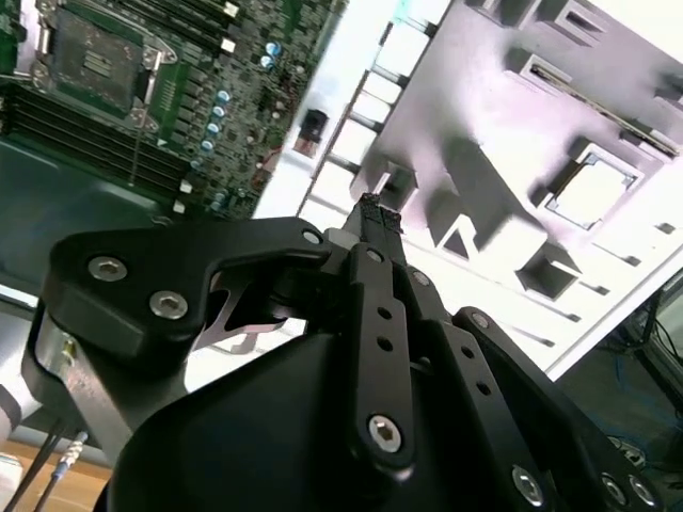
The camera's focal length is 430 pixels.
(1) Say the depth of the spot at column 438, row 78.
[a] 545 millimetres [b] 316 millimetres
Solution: b
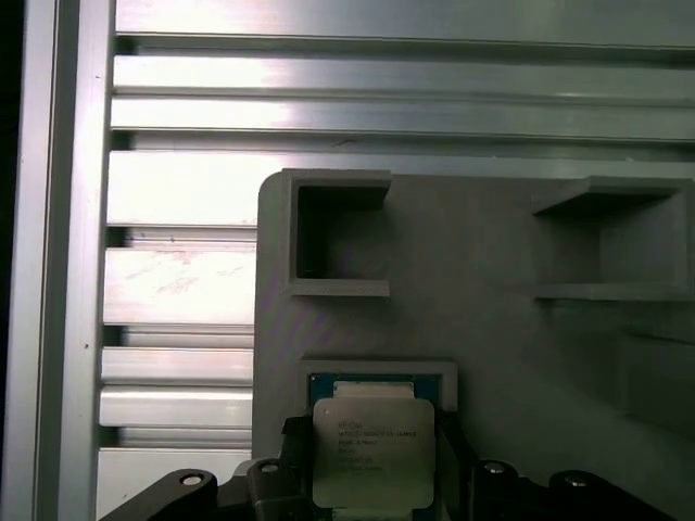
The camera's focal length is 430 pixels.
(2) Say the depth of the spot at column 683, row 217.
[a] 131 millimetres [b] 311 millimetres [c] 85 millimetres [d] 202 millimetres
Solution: a
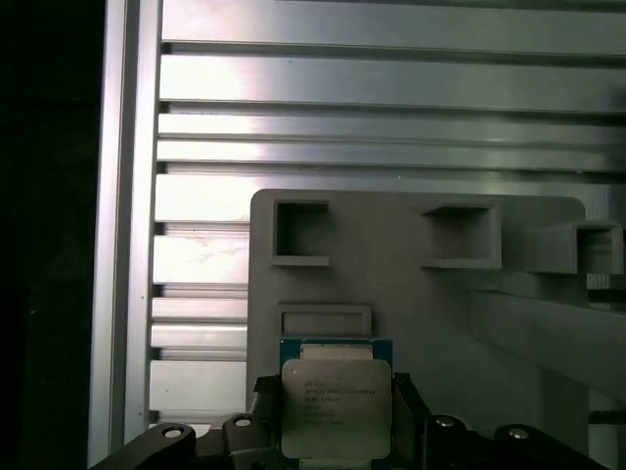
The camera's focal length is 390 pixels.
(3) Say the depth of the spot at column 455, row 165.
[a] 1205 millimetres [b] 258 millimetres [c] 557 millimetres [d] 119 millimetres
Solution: b
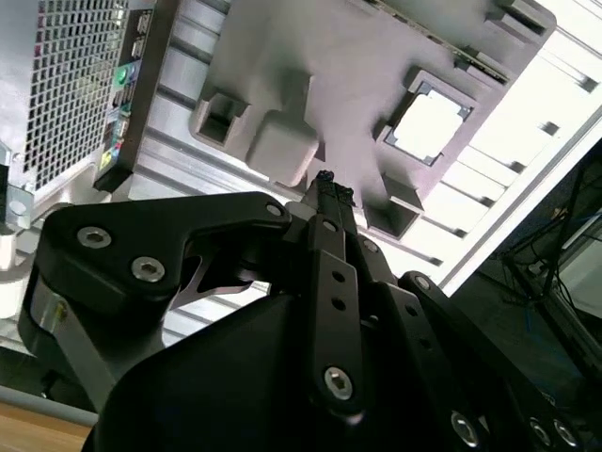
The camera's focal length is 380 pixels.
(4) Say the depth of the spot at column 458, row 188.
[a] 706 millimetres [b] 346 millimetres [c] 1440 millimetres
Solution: b
